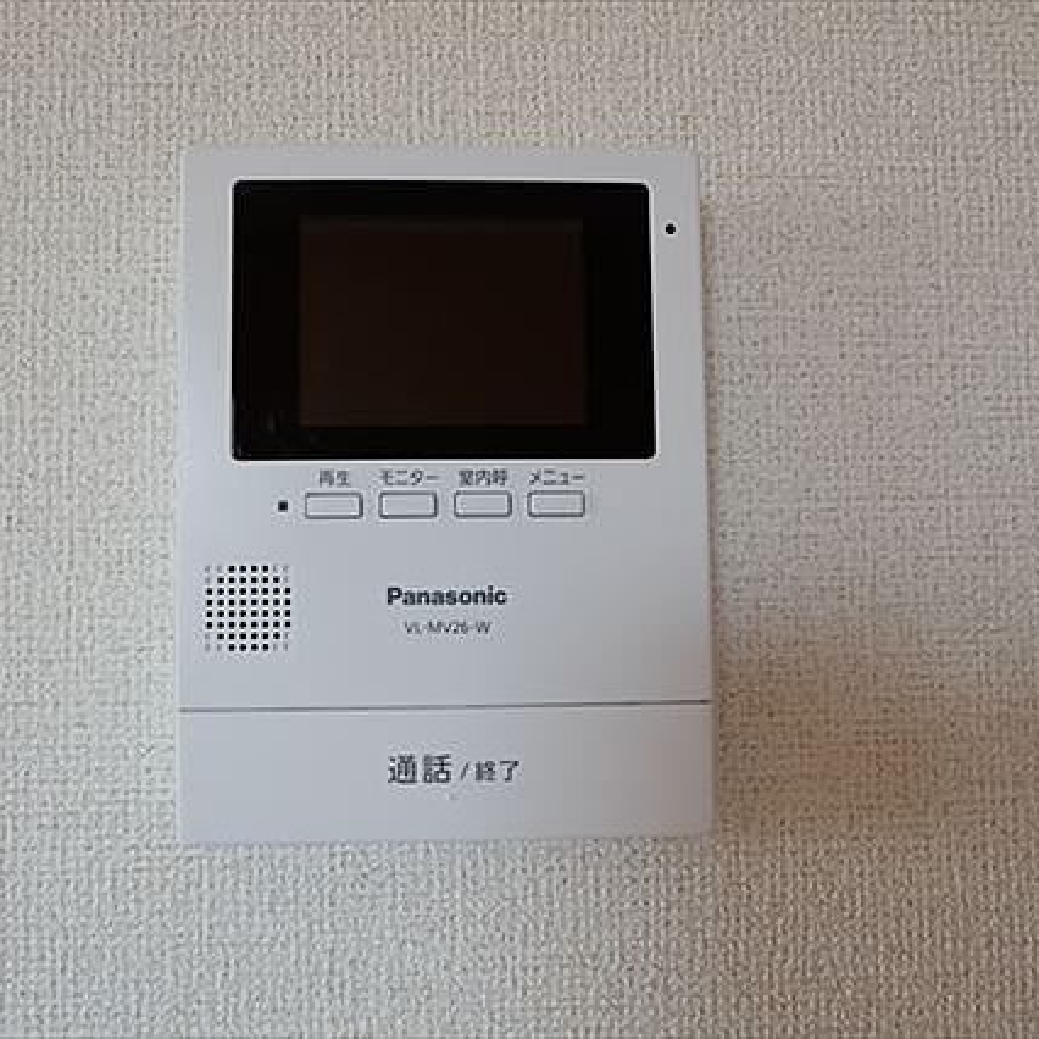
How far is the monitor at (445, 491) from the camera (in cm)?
26.9
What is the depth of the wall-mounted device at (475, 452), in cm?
26.9
